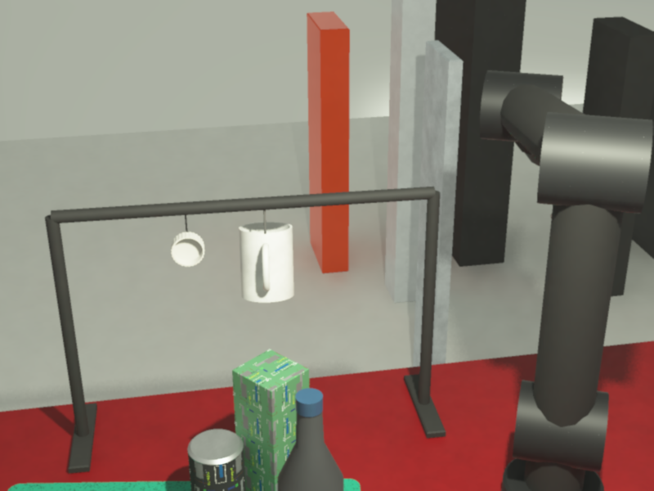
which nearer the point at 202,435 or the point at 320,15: The point at 202,435
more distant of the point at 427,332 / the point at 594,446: The point at 427,332
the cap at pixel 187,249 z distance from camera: 4.4 ft
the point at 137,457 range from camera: 4.6 ft
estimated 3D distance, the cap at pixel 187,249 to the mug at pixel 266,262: 0.4 ft
